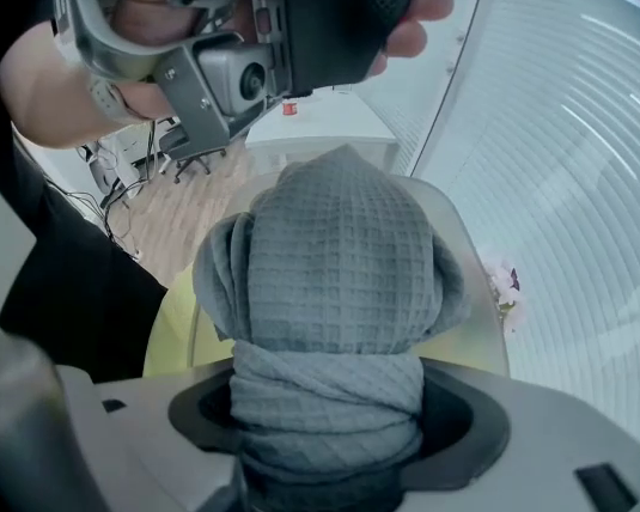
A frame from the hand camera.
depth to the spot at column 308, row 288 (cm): 6.8
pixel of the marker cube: Not found
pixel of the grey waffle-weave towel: column 336, row 272
